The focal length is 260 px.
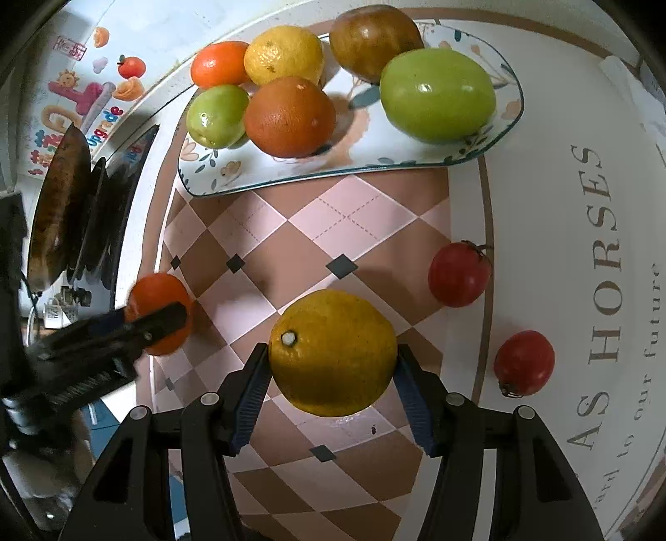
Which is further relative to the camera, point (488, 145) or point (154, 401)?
point (154, 401)

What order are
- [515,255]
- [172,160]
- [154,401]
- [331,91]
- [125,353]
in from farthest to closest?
[172,160] → [154,401] → [331,91] → [515,255] → [125,353]

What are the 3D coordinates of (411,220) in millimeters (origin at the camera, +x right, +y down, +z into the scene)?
(44, -34, 134)

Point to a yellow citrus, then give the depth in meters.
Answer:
[332, 353], 0.087 meters

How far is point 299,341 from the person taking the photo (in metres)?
0.09

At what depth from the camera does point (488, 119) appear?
0.09m

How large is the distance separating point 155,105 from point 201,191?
1.184 ft

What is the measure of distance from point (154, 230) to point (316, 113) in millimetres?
224

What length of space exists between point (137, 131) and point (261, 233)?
48.0 cm

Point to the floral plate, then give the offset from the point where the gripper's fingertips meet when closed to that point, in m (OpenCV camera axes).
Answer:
[375,165], offset (0.021, -0.095, -0.012)

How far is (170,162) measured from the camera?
0.24 m

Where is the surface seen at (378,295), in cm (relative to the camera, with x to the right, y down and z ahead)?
(2.5, 0.7, 13.6)

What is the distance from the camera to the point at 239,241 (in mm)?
178

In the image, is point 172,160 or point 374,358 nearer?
point 374,358

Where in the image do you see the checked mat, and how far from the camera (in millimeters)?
(291, 233), 161 millimeters

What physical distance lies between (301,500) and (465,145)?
0.25 meters

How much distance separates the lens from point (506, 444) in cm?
5.4

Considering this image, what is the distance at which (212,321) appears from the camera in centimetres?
18.1

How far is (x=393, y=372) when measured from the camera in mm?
103

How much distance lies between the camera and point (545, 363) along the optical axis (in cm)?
8.1
